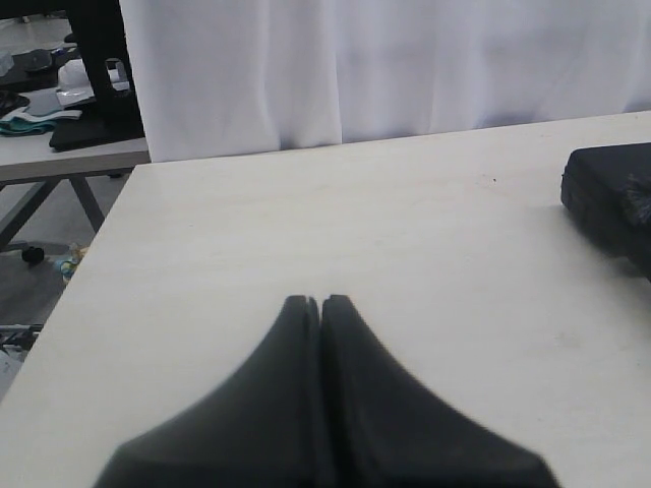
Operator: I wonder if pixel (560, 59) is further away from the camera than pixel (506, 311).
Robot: yep
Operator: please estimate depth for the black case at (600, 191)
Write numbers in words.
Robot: forty-one centimetres
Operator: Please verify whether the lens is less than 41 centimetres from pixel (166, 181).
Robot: nope
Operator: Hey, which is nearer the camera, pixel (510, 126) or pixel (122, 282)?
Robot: pixel (122, 282)
